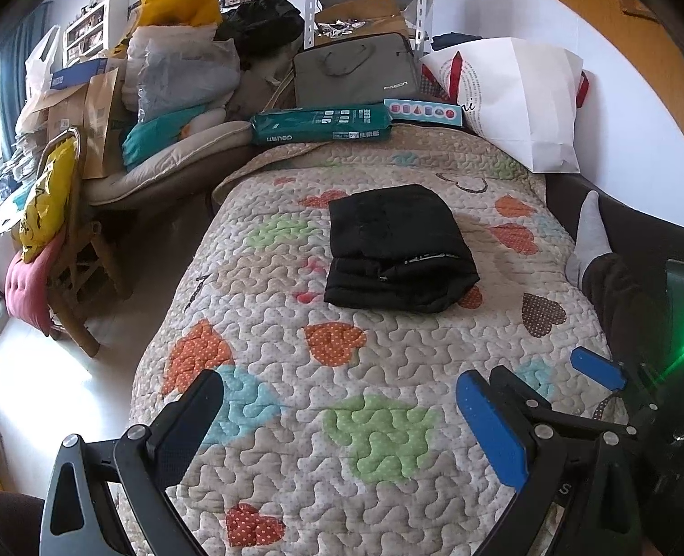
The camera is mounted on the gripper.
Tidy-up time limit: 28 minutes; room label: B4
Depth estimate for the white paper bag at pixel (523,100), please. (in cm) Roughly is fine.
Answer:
42 cm
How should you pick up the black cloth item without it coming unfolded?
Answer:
Grip all its layers together, lift slowly
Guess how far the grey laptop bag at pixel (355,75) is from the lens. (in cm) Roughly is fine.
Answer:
68 cm
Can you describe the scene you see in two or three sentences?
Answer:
I see a cluttered room with a quilted, patterned cover spread out in front of me and a folded black cloth item lying on it. Bags, boxes and packages are piled up at the far end, and a chair with a yellow bag and something pink on it stands to the left. Parts of two grippers are visible near the bottom, and someone's foot in a light sock is on the right.
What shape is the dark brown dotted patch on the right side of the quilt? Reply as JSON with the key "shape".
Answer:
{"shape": "heart"}
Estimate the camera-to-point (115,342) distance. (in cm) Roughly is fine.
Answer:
63 cm
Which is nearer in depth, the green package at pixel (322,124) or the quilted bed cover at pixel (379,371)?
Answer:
the quilted bed cover
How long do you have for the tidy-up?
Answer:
I have 28 minutes for the tidy-up.
